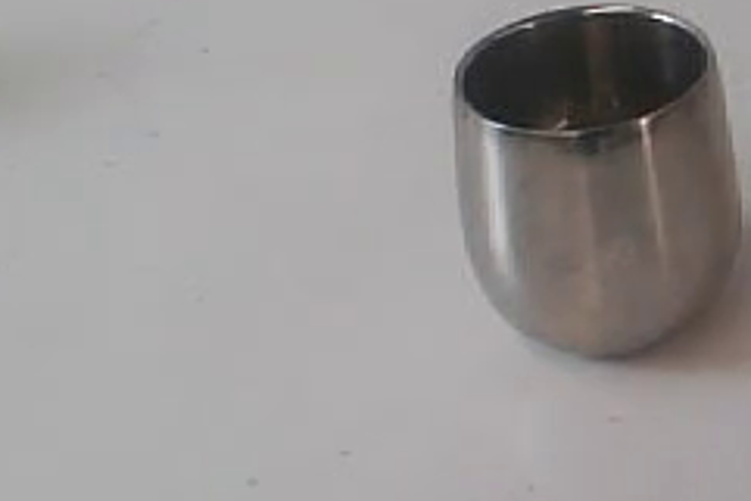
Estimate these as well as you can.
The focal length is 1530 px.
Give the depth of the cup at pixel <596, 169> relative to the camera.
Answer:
About 0.360 m
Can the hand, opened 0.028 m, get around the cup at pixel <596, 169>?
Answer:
No
